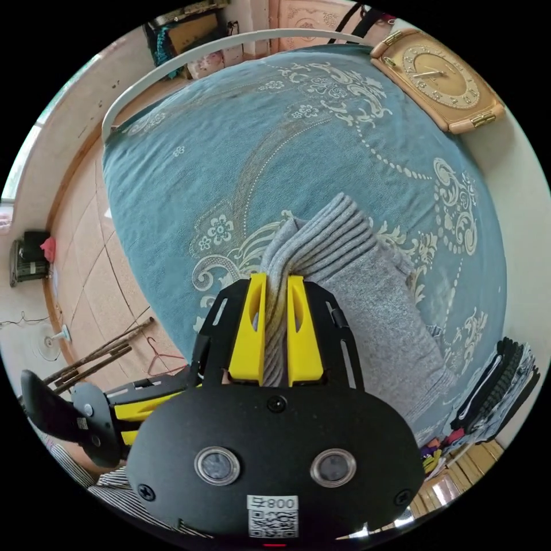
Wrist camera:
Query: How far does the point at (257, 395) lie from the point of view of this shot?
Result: 1.8 in
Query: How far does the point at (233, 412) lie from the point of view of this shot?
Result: 1.6 in
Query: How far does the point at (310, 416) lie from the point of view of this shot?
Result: 1.6 in
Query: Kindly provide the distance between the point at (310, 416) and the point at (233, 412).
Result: 1.0 in
